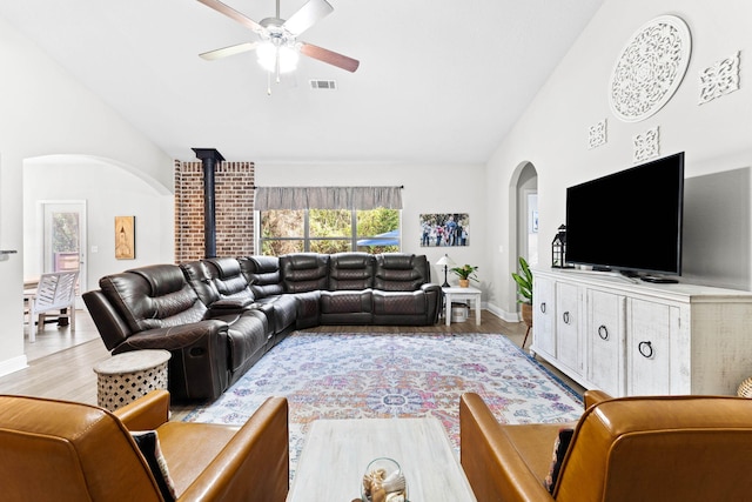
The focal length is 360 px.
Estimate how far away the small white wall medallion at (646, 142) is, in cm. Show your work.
Endpoints: (647, 129), (647, 161)
Actual size ≈ 22.8 cm
Apparent size = 161 − 129 = 32 px
Distance from the camera = focal length × actual size ÷ apparent size = 360 × 22.8 ÷ 32 = 256.5 cm
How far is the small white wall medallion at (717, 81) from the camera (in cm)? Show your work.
Endpoints: (739, 51), (698, 104)
Actual size ≈ 37.9 cm
Apparent size = √((739 − 698)² + (104 − 51)²) = 67 px
Distance from the camera = focal length × actual size ÷ apparent size = 360 × 37.9 ÷ 67 = 203.6 cm
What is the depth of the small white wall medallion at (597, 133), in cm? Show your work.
Endpoints: (597, 121), (597, 147)
Actual size ≈ 21.9 cm
Apparent size = 147 − 121 = 26 px
Distance from the camera = focal length × actual size ÷ apparent size = 360 × 21.9 ÷ 26 = 303.2 cm
